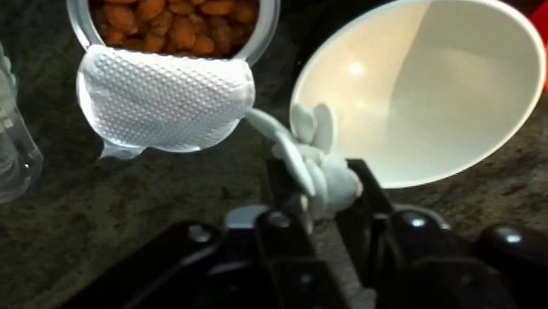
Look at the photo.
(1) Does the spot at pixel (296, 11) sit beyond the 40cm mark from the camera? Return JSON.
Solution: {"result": false}
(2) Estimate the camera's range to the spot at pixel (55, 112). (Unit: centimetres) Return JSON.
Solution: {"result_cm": 33.1}
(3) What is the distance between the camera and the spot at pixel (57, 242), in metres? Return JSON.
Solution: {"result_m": 0.422}
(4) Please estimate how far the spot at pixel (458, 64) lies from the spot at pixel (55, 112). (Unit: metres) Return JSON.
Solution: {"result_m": 0.231}
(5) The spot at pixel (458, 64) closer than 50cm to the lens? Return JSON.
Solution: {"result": true}
